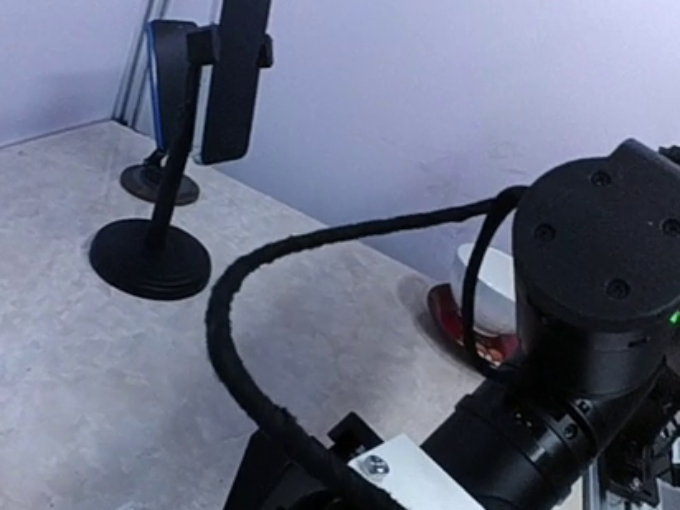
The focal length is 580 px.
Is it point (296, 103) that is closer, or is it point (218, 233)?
point (218, 233)

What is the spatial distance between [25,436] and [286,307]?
0.902ft

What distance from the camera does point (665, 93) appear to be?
619 mm

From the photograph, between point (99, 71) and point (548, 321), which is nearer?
point (548, 321)

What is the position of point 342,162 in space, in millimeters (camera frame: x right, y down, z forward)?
(4, -123, 775)

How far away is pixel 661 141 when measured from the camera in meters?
0.640

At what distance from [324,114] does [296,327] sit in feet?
1.161

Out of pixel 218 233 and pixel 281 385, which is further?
pixel 218 233

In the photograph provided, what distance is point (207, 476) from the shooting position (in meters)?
0.336

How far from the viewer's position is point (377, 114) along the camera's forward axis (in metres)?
0.740

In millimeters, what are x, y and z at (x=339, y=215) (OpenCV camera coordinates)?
(-1, -54, 798)

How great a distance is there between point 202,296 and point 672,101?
0.586 metres

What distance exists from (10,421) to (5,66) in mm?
459

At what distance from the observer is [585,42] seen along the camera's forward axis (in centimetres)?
63.0

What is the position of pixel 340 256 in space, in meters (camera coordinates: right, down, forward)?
(0.001, 0.002, 0.666)

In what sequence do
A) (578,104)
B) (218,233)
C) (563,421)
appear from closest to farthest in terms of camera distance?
(563,421)
(218,233)
(578,104)

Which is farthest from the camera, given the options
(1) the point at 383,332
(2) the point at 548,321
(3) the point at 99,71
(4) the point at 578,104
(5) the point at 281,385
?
(3) the point at 99,71

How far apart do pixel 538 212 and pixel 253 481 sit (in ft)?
0.457

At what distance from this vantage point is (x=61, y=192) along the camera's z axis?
22.03 inches

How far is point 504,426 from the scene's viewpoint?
0.615 feet

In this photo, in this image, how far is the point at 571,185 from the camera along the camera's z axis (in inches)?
6.29

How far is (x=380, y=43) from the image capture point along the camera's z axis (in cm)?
70.8
